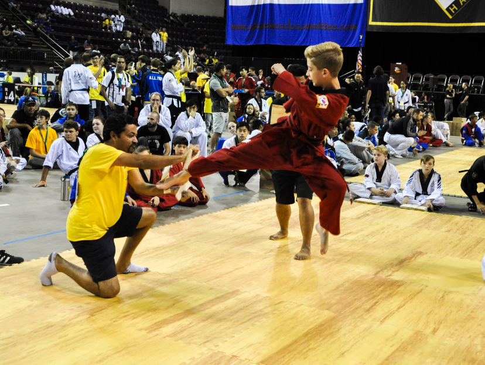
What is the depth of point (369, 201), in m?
6.301
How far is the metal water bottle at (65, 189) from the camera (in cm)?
556.6
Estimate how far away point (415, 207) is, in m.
6.023
